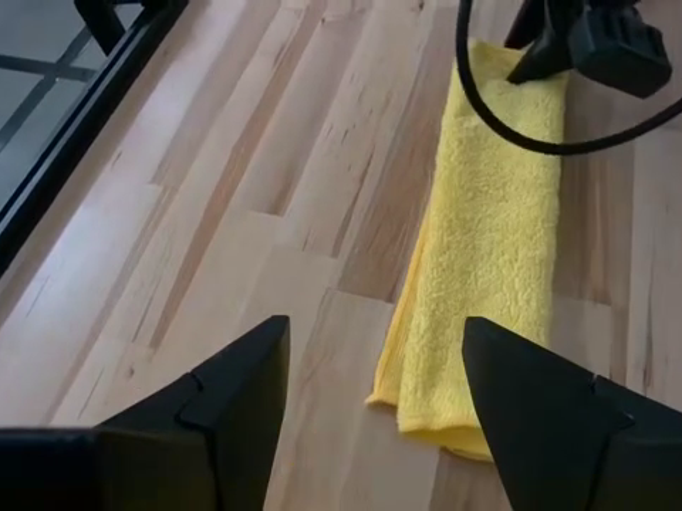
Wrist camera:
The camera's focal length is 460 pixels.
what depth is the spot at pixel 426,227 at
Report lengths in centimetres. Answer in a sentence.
From the viewpoint of this photo, the spot at pixel 426,227 is 29.6 cm away.
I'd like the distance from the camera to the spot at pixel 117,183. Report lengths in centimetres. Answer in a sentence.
Relative to the camera, the spot at pixel 117,183 sits at a depth of 34.4 cm.
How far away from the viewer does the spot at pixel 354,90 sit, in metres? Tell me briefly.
The depth of the spot at pixel 354,90 is 0.363 m.
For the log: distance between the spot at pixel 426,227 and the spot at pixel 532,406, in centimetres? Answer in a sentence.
Taking depth into account, the spot at pixel 426,227 and the spot at pixel 532,406 are 22.6 cm apart.
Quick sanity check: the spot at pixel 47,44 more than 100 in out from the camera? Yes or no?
no
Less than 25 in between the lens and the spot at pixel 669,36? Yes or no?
yes
